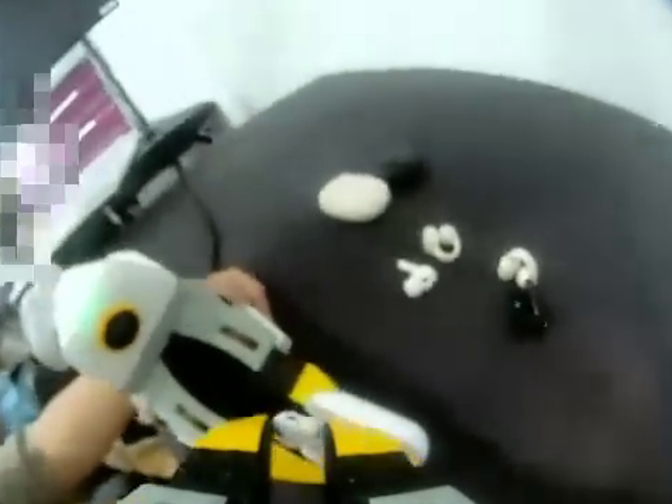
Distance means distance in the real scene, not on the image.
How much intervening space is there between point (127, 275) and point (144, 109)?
2111 millimetres

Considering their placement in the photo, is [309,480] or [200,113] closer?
[309,480]

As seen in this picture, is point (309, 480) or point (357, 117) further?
point (357, 117)

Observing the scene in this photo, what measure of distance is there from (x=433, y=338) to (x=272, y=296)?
13.0 cm

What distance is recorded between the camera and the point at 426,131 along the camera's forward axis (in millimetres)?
333

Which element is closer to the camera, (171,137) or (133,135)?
(133,135)

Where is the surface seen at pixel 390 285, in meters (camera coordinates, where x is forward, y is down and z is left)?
(0.208, 0.023, -0.039)

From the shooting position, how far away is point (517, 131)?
0.286 meters

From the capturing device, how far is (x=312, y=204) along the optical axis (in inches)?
11.87

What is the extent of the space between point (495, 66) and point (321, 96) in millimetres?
356

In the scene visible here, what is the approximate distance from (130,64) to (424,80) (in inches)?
65.57

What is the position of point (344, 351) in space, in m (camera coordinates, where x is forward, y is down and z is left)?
(0.185, 0.063, -0.006)

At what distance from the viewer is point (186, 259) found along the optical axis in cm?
31.7

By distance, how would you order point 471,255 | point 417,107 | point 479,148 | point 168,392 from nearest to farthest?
point 168,392 < point 471,255 < point 479,148 < point 417,107

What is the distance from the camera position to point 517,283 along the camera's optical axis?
6.70 inches

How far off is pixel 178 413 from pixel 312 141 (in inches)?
14.85

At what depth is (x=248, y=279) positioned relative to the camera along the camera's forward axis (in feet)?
0.702

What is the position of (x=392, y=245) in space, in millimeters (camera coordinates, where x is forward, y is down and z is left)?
(231, -5, -44)

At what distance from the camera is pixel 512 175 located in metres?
0.242

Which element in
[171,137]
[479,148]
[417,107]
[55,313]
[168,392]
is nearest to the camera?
[55,313]

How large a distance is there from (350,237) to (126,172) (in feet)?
1.157

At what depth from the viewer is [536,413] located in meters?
0.119

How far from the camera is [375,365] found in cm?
17.2
